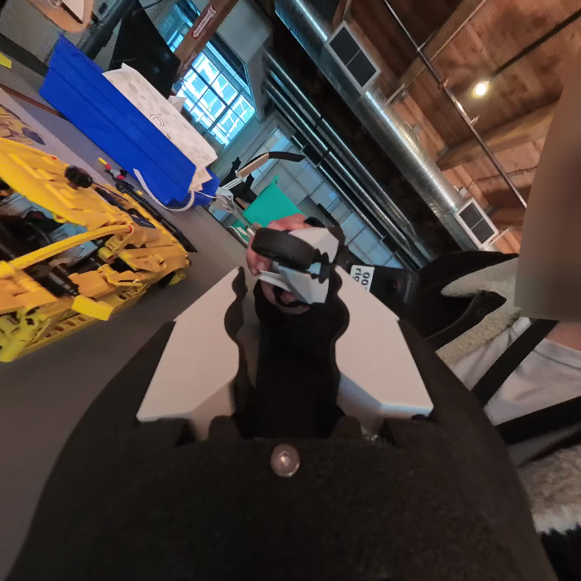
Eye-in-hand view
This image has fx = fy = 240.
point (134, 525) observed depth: 4.1 centimeters
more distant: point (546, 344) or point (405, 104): point (405, 104)
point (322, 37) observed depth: 286.3 centimeters
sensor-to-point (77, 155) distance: 35.9 centimeters
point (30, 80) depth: 44.5 centimeters
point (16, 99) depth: 34.4 centimeters
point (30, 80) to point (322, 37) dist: 364.1 centimeters
